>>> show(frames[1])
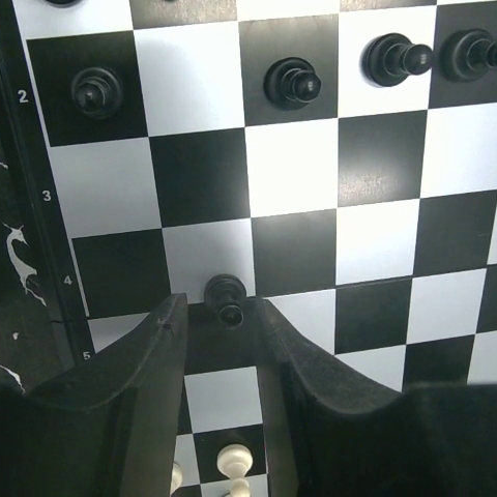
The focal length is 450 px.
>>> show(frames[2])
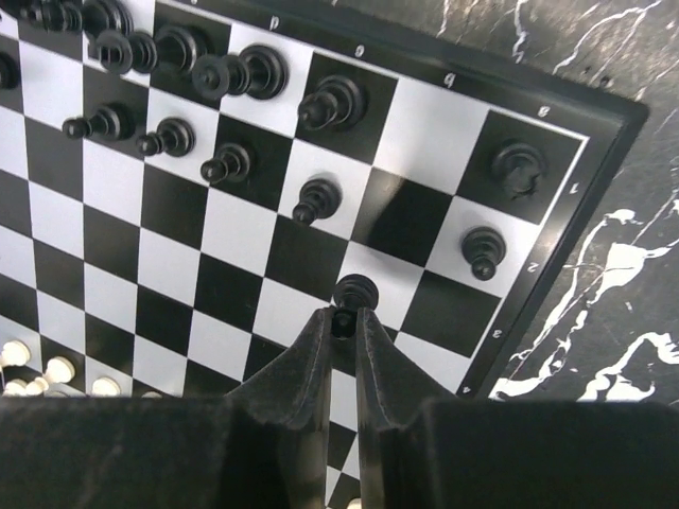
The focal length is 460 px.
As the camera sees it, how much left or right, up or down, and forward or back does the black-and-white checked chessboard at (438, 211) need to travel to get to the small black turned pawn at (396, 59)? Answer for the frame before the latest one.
left: 2.8 cm, up: 4.3 cm, back: 3.2 cm
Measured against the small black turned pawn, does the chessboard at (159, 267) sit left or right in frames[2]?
left
